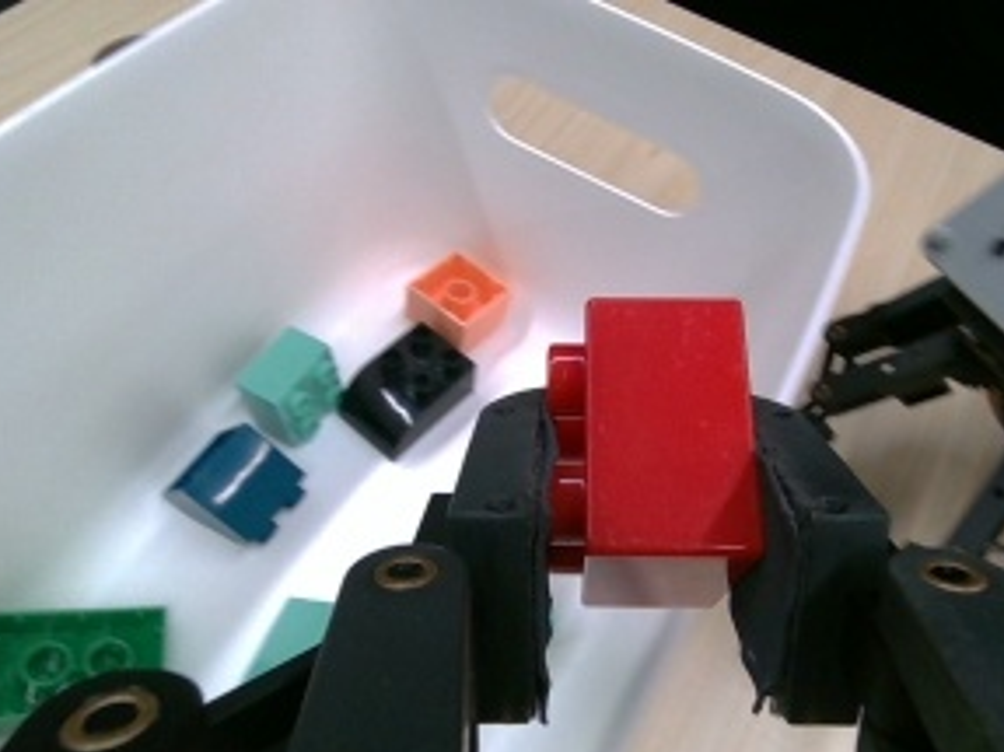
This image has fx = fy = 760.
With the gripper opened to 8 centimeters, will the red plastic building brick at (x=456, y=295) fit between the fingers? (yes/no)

yes

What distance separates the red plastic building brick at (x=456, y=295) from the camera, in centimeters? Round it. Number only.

32

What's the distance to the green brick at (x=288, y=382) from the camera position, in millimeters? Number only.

274

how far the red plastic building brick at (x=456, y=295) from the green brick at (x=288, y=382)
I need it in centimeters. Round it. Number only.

8

